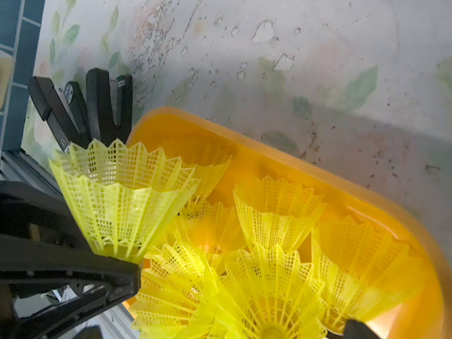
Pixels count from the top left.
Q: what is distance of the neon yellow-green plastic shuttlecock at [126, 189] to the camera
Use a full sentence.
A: The distance from the camera to the neon yellow-green plastic shuttlecock at [126, 189] is 12.5 centimetres.
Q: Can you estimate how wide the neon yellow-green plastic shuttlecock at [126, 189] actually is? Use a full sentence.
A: Measured across, the neon yellow-green plastic shuttlecock at [126, 189] comes to 6.1 centimetres.
